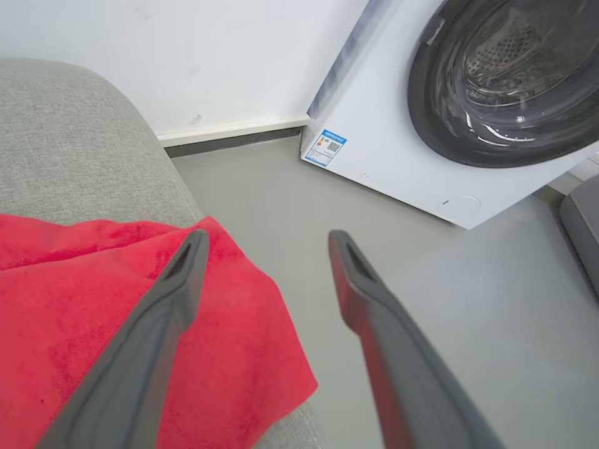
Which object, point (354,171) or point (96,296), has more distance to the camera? The more distant is point (354,171).
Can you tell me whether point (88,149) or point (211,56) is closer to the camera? I'd say point (88,149).
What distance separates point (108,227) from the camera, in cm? I'd estimate 18.0 centimeters.
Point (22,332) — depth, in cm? About 11.8 centimeters from the camera.
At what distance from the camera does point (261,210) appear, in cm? I'd estimate 72.0 centimeters.
